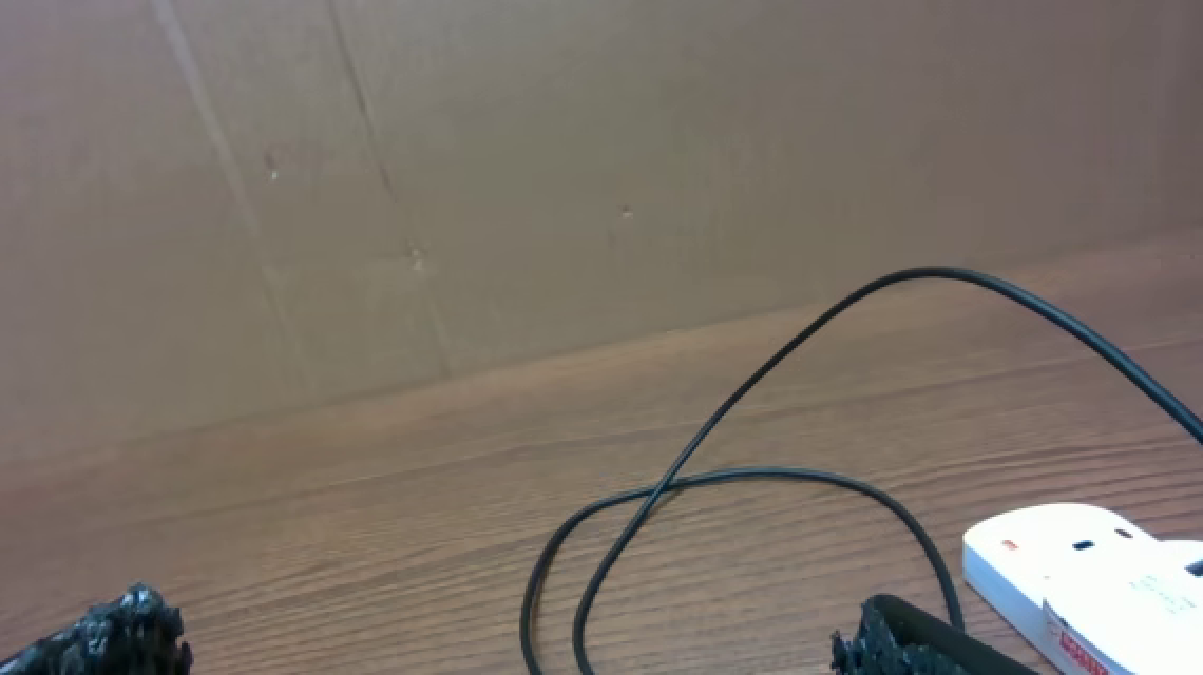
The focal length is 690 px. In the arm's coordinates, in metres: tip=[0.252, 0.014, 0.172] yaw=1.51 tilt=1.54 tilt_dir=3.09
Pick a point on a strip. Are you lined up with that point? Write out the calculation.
Strip: pixel (1092, 591)
Where the gripper would land if lowered straight down: below the image
Gap right in the image ≈ 0.161 m
Gap up in the image ≈ 0.105 m
Image right, in the arm's axes = (cos(yaw), sin(yaw)) = (cos(1.51), sin(1.51)) = (0.061, 0.998)
Image up, in the arm's axes = (-sin(yaw), cos(yaw)) = (-0.998, 0.061)
Move = gap right · image right + gap up · image up = 0.161 · (0.061, 0.998) + 0.105 · (-0.998, 0.061) = (-0.095, 0.167) m
Goal = tip + move = (0.252, 0.014) + (-0.095, 0.167) = (0.157, 0.181) m
Distance to move = √((-0.095)² + 0.167²) = 0.192 m
Lined up (within 0.02 m)? 0.192 ≥ 0.02, so no
